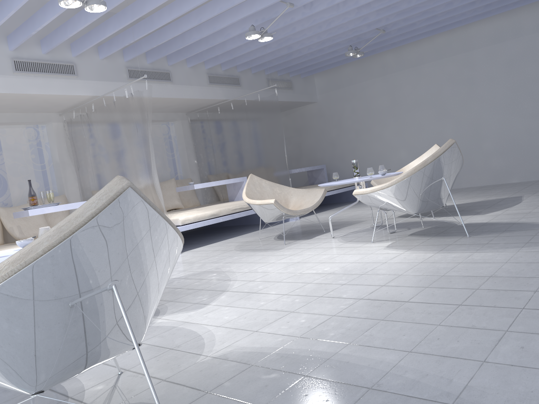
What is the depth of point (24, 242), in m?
2.318
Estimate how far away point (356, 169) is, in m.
4.567
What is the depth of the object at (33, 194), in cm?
502.0
